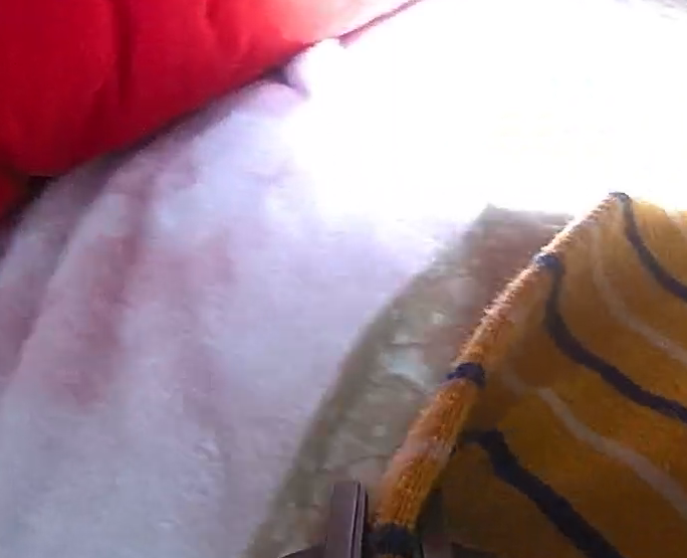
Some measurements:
- Any idea how far the spot at column 598, row 452 is from the spot at column 97, row 178? I need it in centimeters. No need to be exact. Number only.
= 23
- Estimate the distance between the camera and the spot at column 491, row 31. I need it in centimeters. No need to be exact. Number only.
= 29
- what is the distance from camera to the spot at column 97, row 178 minus the distance to the spot at column 490, row 396
I need it in centimeters. No need to be exact. Number only.
= 13
- How far is the spot at column 458, row 417 from me, looking through this camera? I need it in centimeters. No need to be exact. Number only.
= 12
- Is the spot at column 80, row 269 nearer than 50 centimetres to the camera or not? Answer yes or no.
= yes
